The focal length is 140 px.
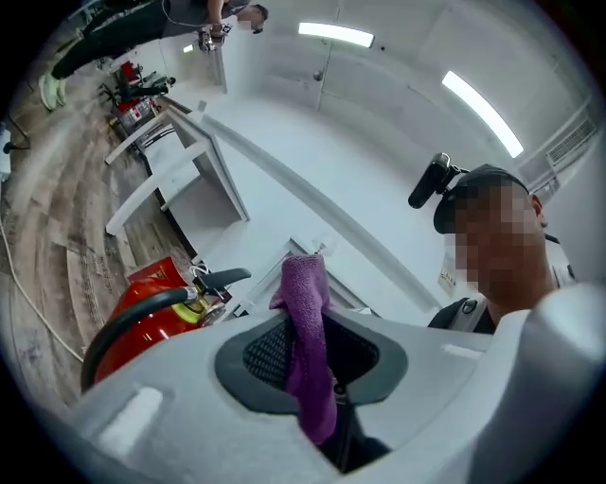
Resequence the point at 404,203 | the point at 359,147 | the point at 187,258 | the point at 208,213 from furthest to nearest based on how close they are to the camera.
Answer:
the point at 359,147, the point at 404,203, the point at 208,213, the point at 187,258

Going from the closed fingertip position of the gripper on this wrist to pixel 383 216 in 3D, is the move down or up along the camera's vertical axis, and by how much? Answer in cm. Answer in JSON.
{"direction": "up", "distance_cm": 31.4}

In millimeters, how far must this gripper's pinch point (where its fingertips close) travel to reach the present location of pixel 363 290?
1450

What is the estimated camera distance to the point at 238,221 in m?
1.438

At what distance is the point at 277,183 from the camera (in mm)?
1661

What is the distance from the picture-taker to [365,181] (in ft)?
5.549

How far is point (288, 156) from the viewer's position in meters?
1.671

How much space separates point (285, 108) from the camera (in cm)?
212.7

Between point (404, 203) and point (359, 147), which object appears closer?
point (404, 203)

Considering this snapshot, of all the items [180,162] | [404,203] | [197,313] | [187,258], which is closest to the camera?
[197,313]

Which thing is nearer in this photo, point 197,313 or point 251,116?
point 197,313

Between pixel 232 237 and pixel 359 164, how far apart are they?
187.1 centimetres

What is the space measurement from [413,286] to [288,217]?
166.2 centimetres

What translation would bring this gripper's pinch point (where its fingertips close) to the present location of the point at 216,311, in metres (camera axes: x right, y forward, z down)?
(-0.102, 0.018, 0.024)

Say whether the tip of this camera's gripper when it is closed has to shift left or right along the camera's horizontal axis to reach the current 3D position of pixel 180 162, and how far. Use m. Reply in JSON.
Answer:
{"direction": "left", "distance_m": 0.617}

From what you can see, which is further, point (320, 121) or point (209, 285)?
point (320, 121)

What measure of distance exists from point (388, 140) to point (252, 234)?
8.121 feet

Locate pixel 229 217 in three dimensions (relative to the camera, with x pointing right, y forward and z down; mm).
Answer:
(-813, 1440, -232)

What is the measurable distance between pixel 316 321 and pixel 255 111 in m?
3.210

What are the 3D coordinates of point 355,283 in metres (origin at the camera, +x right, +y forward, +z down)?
(0.515, 1.366, 0.446)

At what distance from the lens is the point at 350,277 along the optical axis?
1379 mm

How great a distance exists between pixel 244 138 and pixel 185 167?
990mm

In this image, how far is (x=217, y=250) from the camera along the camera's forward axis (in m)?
1.312

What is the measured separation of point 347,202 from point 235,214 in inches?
49.28

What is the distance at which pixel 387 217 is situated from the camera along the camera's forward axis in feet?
5.069

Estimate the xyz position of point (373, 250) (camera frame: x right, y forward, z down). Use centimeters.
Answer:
(76.6, 149.7, 13.2)

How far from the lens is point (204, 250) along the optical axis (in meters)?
1.299
